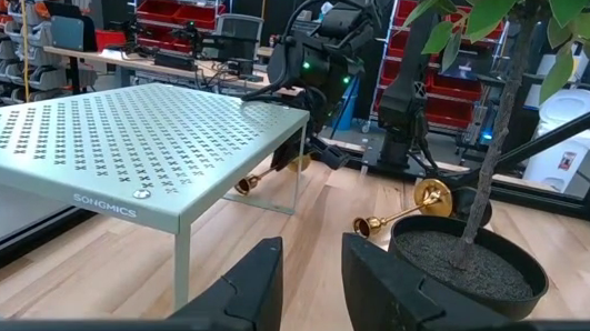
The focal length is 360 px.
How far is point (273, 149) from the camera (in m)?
0.333
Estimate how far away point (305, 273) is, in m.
0.400
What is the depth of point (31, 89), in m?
2.495
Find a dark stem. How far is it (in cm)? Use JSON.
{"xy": [519, 58], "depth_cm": 23.7}
